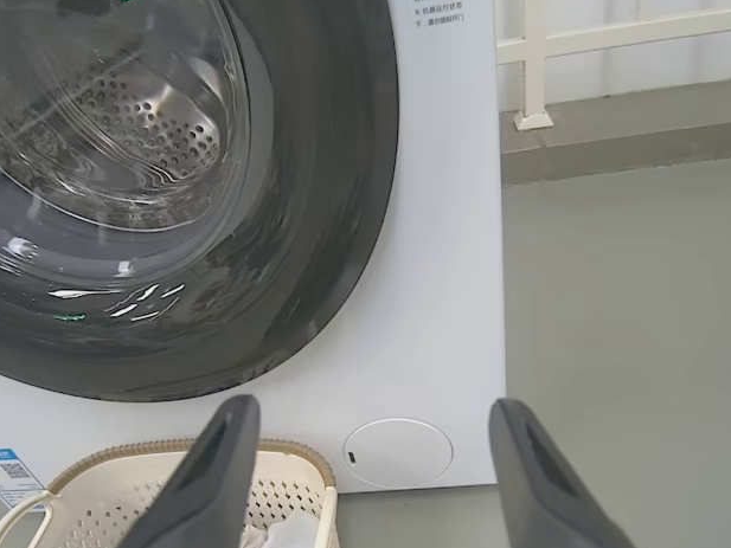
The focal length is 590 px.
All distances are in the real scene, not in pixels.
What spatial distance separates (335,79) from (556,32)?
995mm

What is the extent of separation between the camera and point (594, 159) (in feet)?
3.737

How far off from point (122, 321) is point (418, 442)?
285 millimetres

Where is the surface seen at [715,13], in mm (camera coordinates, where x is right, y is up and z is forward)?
(647, 482, 1112)

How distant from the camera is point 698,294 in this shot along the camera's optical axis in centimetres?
79.8

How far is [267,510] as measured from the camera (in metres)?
0.549

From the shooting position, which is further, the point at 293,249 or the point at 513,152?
the point at 513,152

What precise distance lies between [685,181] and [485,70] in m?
0.870

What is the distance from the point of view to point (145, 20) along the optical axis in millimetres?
394

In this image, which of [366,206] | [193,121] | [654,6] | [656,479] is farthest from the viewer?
[654,6]

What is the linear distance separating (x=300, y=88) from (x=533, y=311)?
22.72 inches

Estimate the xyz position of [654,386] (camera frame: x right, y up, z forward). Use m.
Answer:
(0.334, -0.130, 0.672)

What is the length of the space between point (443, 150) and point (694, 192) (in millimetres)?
835

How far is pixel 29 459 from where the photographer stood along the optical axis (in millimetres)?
588

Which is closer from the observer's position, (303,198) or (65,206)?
(303,198)

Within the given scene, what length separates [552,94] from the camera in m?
1.296

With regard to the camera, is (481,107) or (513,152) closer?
(481,107)

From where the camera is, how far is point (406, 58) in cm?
36.6

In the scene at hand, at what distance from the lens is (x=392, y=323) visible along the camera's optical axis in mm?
471

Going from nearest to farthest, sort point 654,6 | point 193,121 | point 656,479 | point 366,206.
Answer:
point 366,206
point 193,121
point 656,479
point 654,6

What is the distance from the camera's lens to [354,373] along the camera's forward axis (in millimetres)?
502

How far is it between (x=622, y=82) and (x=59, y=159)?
46.51 inches

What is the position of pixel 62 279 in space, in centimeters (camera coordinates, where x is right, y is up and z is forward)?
(-24.4, -0.5, 46.9)
